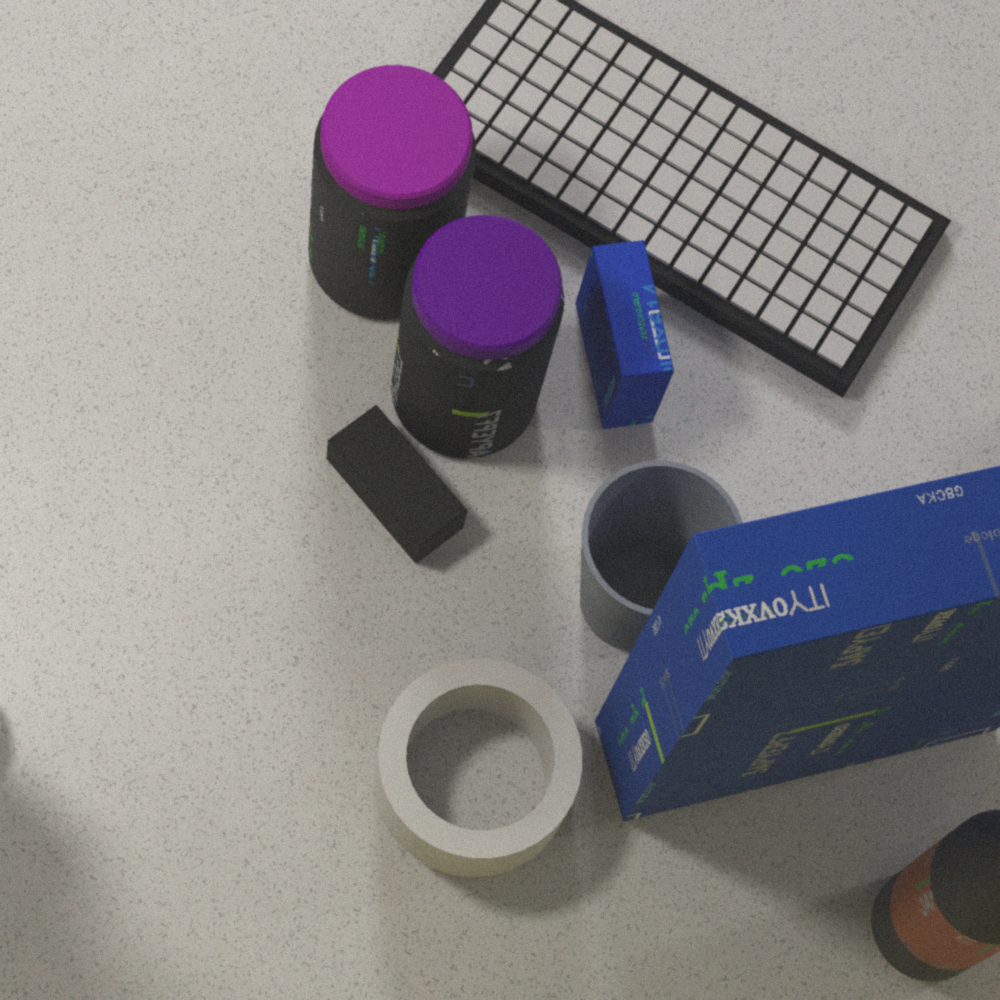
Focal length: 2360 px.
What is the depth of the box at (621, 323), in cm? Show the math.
True size ≈ 10.5 cm
Opposite edges: (604, 245), (643, 423)
Size in pixels = √((643 - 604)² + (423 - 245)²) = 182 px
Distance from the camera = focal length · true size / size in pixels = 2360 · 10.5 / 182 = 136.2 cm
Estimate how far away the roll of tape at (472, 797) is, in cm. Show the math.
True size ≈ 11.1 cm
Opposite edges: (457, 874), (499, 661)
Size in pixels = √((499 - 457)² + (874 - 661)²) = 217 px
Distance from the camera = focal length · true size / size in pixels = 2360 · 11.1 / 217 = 120.7 cm
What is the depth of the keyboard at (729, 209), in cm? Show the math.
True size ≈ 29.9 cm
Opposite edges: (453, 45), (896, 308)
Size in pixels = √((896 - 453)² + (308 - 45)²) = 515 px
Distance from the camera = focal length · true size / size in pixels = 2360 · 29.9 / 515 = 137.0 cm
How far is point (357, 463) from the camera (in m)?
1.266
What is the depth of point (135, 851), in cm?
121.2
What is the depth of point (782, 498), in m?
1.316
